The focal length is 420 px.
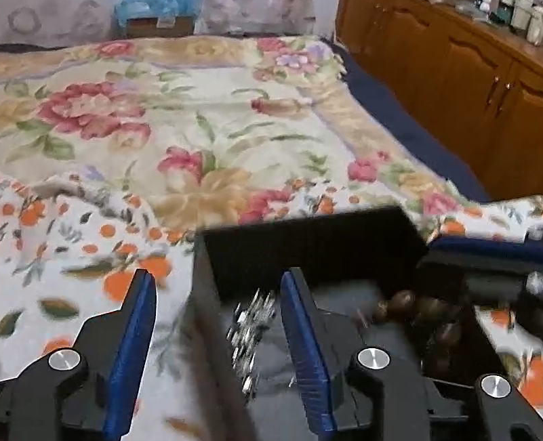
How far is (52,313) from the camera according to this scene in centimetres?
21.4

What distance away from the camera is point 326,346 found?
0.300ft

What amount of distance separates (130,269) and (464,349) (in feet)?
0.66

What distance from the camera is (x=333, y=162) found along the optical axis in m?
0.88

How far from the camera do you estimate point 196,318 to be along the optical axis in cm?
23.1

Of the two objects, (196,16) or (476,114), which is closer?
(476,114)

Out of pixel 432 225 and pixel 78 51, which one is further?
pixel 78 51

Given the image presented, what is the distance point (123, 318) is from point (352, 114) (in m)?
1.05

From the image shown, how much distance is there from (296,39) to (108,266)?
1.31 meters

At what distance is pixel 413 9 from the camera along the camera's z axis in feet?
5.18

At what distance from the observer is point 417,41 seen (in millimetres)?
1598

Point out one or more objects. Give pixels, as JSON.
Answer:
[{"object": "silver chain", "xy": [251, 331]}]

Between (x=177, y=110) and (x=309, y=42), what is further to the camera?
(x=309, y=42)

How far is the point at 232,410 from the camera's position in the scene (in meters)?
0.17

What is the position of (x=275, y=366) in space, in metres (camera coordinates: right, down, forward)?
(0.003, 0.076, 0.208)

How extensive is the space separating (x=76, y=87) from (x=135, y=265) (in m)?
0.90

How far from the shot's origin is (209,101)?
3.259 feet

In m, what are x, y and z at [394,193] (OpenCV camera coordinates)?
(0.253, -0.051, 0.831)
